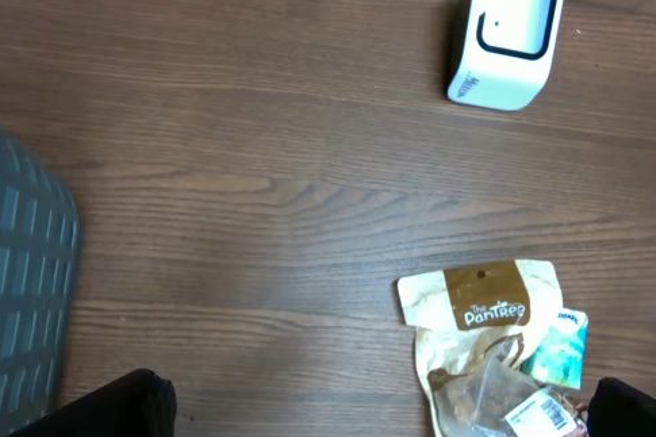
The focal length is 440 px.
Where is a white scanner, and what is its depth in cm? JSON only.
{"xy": [505, 31], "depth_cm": 40.8}
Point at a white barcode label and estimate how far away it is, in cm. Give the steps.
Location: (541, 422)
Opposite edges: (517, 436), (561, 406)
Size in pixels = √((561 − 517)² + (436 − 406)²) = 53 px
Physical size ≈ 4.7 cm
Distance from the camera = focal length × physical size ÷ size in pixels = 440 × 4.7 ÷ 53 = 39.0 cm
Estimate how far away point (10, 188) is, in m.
0.249
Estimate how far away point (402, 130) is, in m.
0.452
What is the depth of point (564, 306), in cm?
45.6
